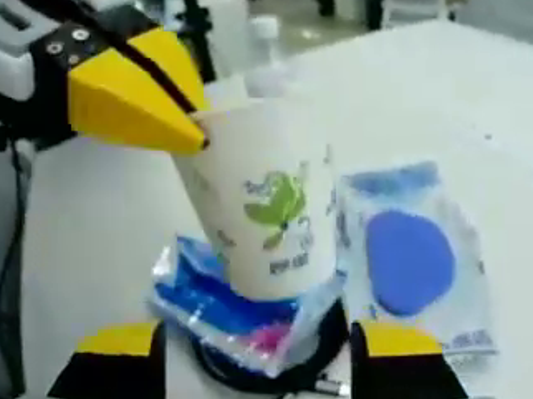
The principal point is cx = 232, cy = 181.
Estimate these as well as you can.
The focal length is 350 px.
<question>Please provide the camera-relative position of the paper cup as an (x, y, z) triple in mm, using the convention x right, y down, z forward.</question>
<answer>(8, 17, 130)</answer>
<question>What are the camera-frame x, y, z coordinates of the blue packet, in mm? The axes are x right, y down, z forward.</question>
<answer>(-10, 104, 236)</answer>
